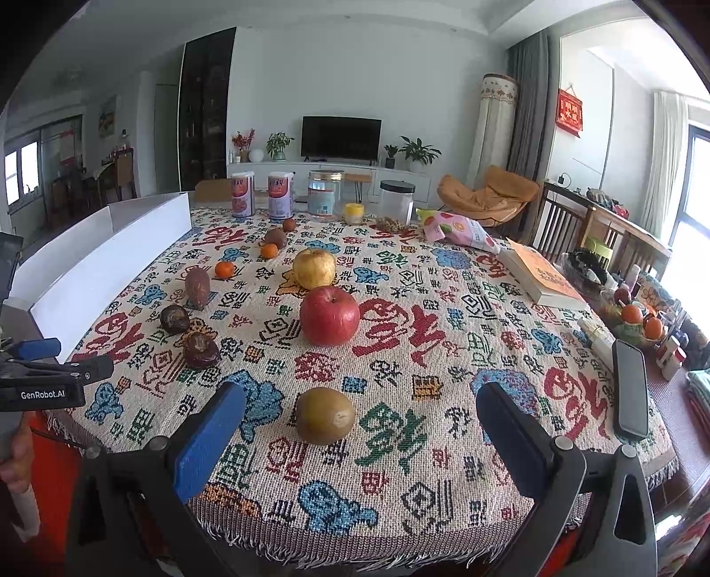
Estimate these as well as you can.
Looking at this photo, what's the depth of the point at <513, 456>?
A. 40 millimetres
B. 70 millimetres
B.
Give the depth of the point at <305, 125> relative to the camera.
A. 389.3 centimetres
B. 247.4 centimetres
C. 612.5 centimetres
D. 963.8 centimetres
B.
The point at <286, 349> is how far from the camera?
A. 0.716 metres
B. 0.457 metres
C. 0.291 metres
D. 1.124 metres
C.
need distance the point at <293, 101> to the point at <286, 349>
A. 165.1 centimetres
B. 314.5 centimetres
B.
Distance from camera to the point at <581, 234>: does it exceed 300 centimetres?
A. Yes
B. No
B.
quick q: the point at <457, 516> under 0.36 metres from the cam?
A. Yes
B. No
A.
